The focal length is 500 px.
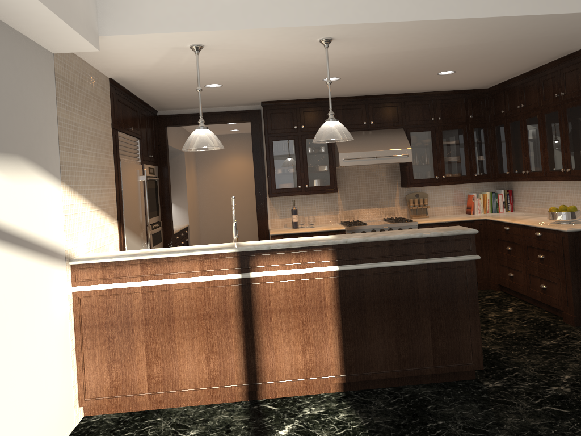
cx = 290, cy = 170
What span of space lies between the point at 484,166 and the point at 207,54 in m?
4.30

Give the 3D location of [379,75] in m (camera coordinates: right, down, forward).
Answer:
(0.95, -1.02, 5.35)

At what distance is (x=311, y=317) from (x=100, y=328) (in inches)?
57.2

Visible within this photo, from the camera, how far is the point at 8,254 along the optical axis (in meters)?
2.60

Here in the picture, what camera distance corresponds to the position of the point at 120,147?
4921 mm

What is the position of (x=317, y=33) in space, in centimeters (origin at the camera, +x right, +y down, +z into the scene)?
(20, -100, 368)

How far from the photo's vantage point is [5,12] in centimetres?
257

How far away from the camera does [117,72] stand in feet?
14.6

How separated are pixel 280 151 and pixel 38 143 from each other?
376cm

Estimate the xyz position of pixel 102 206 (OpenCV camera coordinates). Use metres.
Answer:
(-1.57, 0.30, 4.18)

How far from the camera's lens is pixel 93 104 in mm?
4120

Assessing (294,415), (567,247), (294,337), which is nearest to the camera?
(294,415)

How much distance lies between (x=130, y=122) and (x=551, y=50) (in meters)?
4.26

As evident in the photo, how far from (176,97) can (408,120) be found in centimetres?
301

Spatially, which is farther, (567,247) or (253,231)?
(253,231)

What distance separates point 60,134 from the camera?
11.1 ft

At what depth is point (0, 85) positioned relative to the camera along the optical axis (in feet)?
8.63

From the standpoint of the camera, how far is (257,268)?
3.49m

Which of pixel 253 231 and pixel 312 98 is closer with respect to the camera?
pixel 312 98

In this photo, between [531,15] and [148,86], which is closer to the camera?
[531,15]

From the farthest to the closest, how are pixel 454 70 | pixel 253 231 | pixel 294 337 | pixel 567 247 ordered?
pixel 253 231 → pixel 454 70 → pixel 567 247 → pixel 294 337

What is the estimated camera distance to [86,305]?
3.42m

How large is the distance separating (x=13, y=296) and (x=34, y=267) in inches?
11.0
